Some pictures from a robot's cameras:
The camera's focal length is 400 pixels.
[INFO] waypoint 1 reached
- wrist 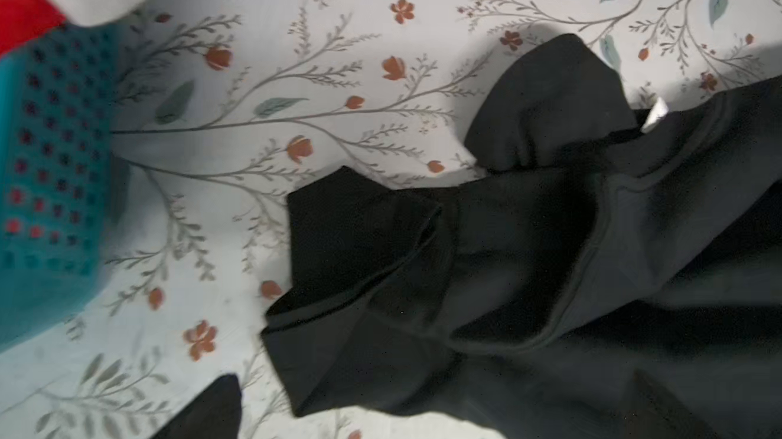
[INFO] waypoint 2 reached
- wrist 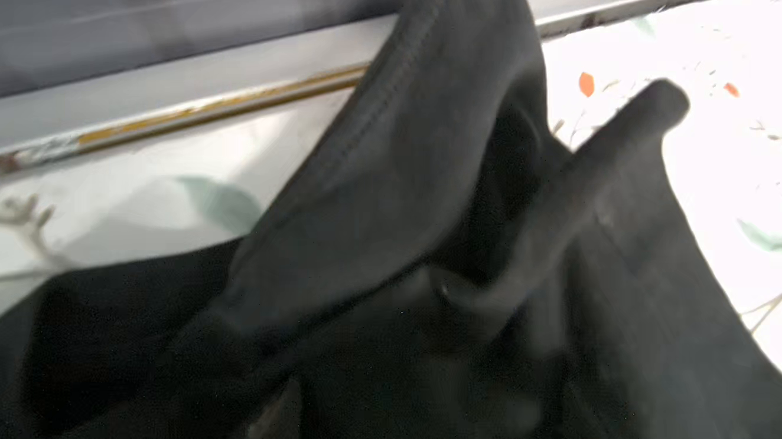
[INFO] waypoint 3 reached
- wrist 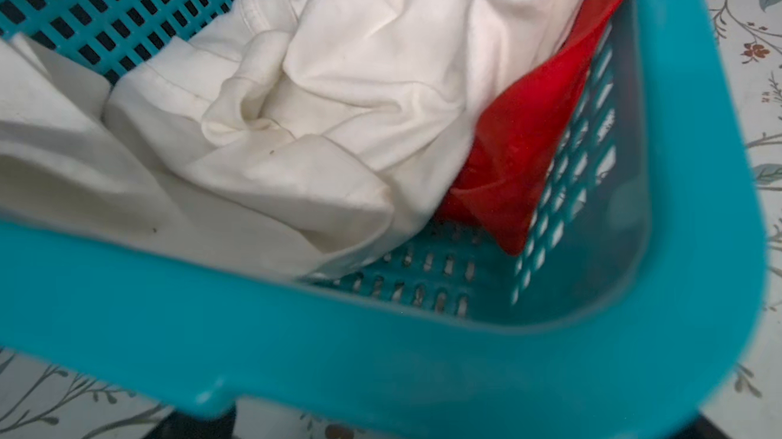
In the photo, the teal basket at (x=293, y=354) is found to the left of the gripper.
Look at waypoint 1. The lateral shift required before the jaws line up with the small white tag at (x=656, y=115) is 0.144 m right.
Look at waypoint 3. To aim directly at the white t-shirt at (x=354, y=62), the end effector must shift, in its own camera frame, up.
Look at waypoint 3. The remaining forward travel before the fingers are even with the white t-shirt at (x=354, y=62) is 0.115 m.
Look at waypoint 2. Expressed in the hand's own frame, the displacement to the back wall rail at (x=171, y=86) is 0.095 m left, 0.047 m up and 0.086 m forward.
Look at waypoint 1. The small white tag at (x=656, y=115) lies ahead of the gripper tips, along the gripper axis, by 0.172 m.
